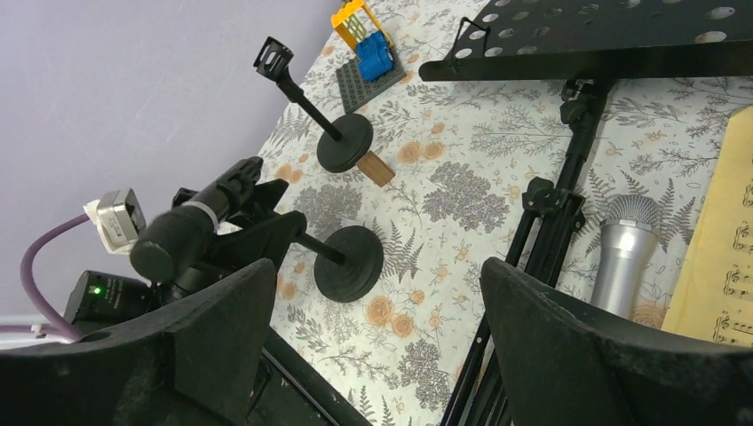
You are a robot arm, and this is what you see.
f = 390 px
Suppose the image is rotated 180 degrees. Which of the yellow sheet music or the silver microphone would end up nearer the top edge?

The yellow sheet music

If an outpainting tool extended the scene outward past the black disc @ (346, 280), away from the yellow sheet music, which border would grow, right or left?

Left

Is it wrong to say that the black disc sits right of the yellow sheet music from the camera's point of view?

Yes

Suppose a cable pulls the silver microphone and the black disc toward the lens at the same speed. Does the black disc arrive first?

No

Which vertical edge of the frame is the closest one to the silver microphone, left or right?

Right

If a depth cutoff kept only the closer of the black disc and the yellow sheet music, would the black disc be cut out?

Yes

